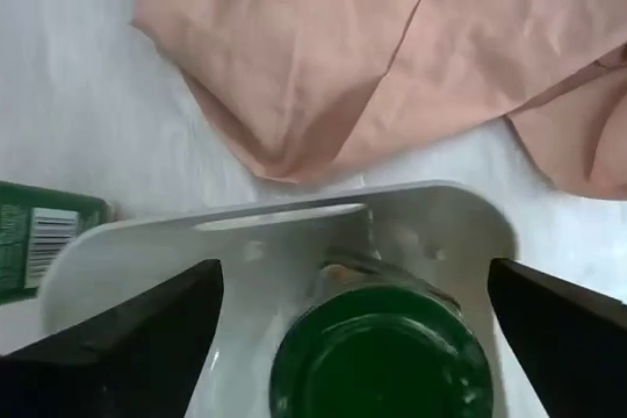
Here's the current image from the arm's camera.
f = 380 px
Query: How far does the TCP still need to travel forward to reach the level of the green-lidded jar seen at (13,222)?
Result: 19 mm
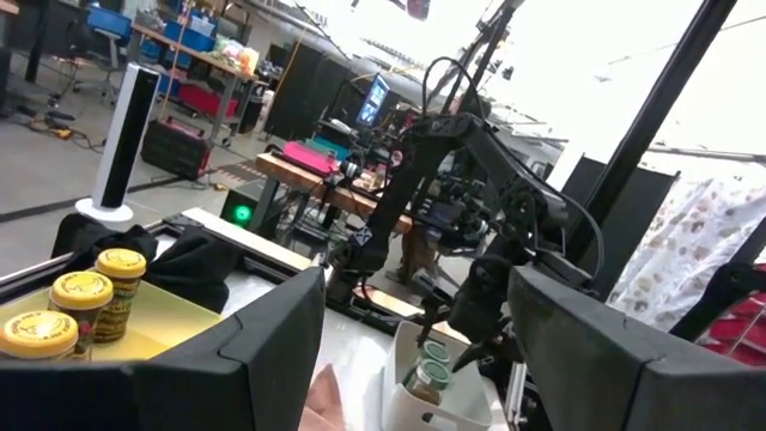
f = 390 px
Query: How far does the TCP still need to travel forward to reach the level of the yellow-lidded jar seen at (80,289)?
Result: 240 mm
